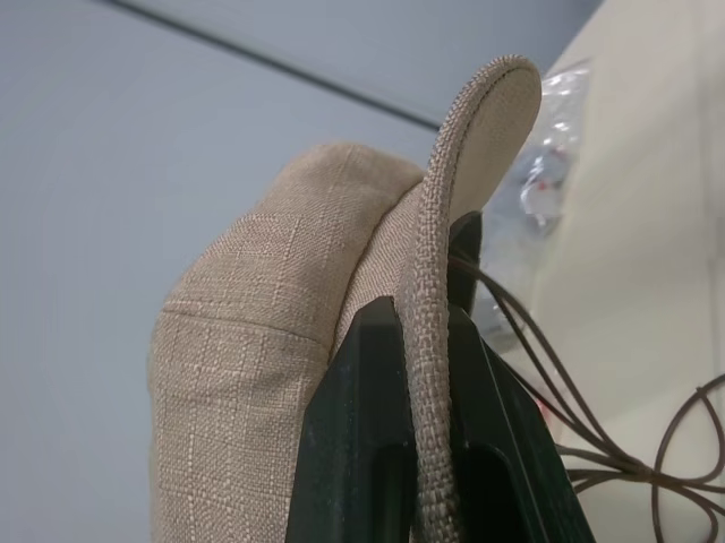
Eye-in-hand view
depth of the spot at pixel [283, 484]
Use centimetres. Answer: 8.7
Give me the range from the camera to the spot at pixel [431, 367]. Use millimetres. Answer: 64
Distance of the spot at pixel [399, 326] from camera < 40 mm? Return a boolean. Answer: False
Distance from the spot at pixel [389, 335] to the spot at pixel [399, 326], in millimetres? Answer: 3
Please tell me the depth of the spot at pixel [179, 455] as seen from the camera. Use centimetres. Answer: 9.4
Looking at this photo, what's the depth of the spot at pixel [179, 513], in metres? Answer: 0.090
